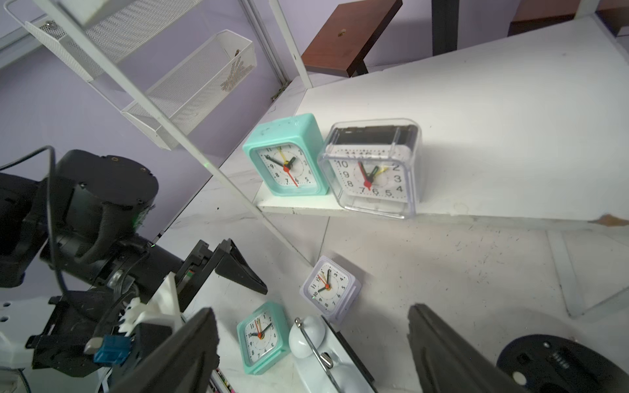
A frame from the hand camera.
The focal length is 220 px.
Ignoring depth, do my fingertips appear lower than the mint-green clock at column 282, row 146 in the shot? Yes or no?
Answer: yes
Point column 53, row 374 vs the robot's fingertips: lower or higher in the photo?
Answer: lower
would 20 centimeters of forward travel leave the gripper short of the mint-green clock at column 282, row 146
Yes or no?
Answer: no
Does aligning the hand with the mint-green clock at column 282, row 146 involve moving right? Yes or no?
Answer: no
